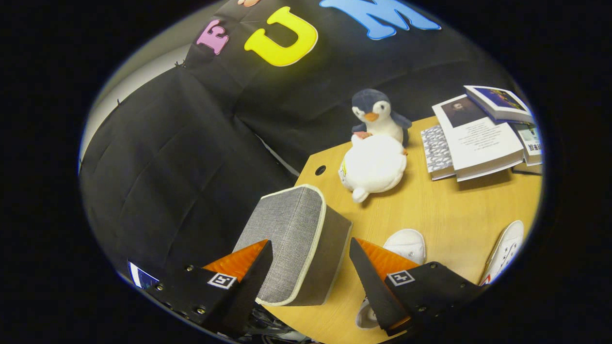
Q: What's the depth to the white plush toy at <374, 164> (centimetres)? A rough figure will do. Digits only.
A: 32
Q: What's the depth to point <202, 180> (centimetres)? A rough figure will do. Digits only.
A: 85
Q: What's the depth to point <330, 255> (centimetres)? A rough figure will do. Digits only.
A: 27
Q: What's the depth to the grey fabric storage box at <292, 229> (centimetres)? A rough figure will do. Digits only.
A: 23
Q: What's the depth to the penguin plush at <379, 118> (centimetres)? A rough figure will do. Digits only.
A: 34
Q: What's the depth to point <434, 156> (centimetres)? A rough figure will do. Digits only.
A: 26
